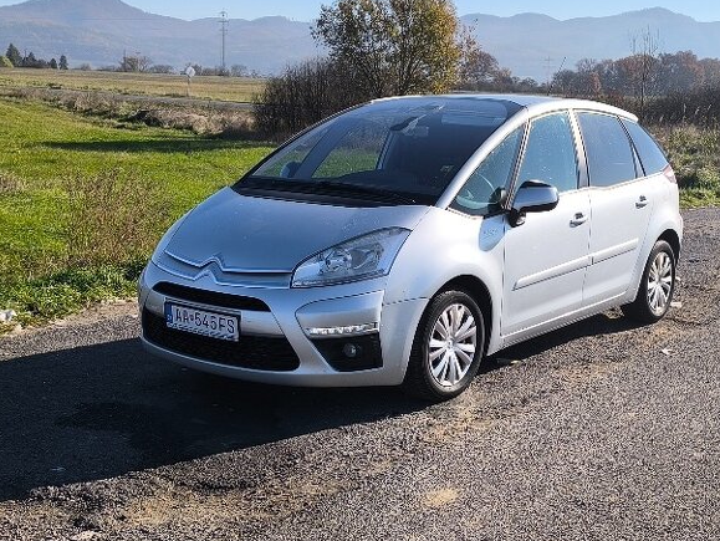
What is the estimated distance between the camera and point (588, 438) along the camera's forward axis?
5234 mm

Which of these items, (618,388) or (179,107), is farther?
(179,107)

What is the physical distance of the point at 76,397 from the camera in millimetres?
5802

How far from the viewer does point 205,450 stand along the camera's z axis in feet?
16.4

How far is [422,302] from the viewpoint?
215 inches

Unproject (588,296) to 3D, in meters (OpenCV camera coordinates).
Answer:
(1.59, 0.18, 6.87)

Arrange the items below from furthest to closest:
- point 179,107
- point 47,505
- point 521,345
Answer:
point 179,107, point 521,345, point 47,505

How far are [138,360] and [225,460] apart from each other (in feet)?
6.37

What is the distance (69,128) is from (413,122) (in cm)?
3201

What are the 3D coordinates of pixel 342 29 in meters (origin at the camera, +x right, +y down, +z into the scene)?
(-0.55, -8.08, 33.90)

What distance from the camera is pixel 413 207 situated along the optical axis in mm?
5735

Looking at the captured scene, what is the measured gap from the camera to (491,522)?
13.8 feet

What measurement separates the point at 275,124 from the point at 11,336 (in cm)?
2853

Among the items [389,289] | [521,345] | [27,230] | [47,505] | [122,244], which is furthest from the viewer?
[27,230]

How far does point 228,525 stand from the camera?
13.7 feet

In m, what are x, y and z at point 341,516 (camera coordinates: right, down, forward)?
(-0.07, 1.04, 4.25)

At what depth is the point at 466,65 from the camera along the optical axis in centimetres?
3558

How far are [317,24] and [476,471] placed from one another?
1201 inches

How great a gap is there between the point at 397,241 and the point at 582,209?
1.77 metres

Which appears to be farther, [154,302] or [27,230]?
[27,230]

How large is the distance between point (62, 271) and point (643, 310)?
5.06 meters

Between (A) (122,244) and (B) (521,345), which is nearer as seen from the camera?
(B) (521,345)

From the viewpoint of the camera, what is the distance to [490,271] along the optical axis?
5879 millimetres
